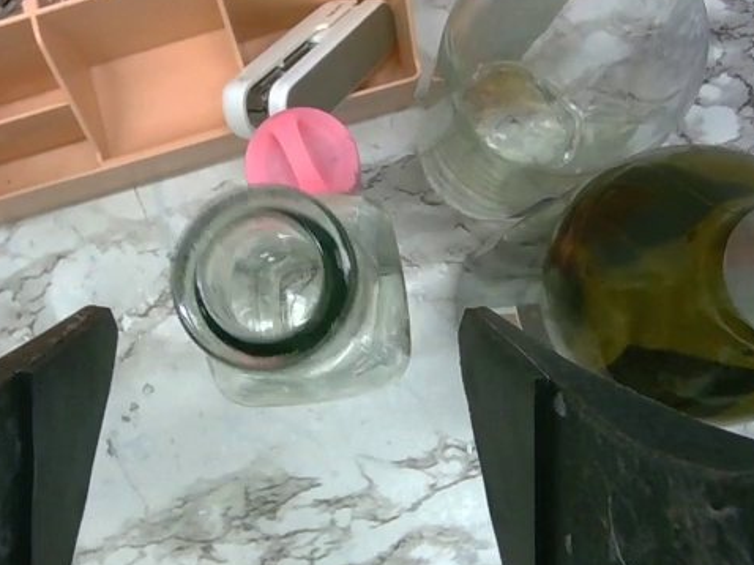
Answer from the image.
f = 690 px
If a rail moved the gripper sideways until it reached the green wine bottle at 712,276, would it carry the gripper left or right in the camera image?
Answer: right
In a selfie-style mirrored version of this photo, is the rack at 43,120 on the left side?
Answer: no
